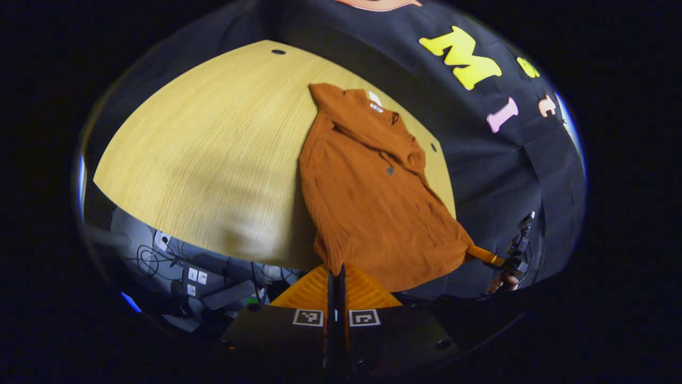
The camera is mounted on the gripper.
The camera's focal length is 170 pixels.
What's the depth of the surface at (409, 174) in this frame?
Approximately 17.0 inches.

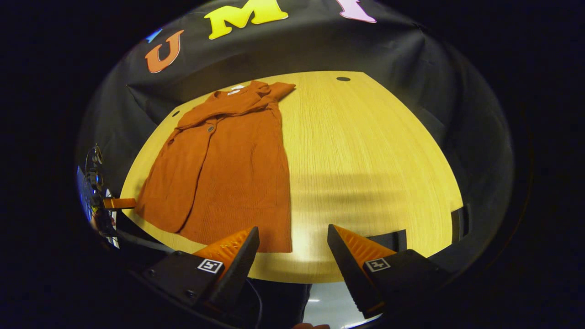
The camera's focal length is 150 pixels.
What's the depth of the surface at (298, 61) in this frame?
Approximately 19.6 inches.

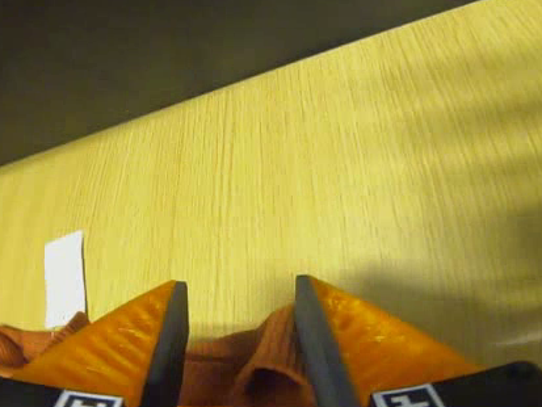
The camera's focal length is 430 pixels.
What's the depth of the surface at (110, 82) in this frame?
Approximately 10.0 inches.

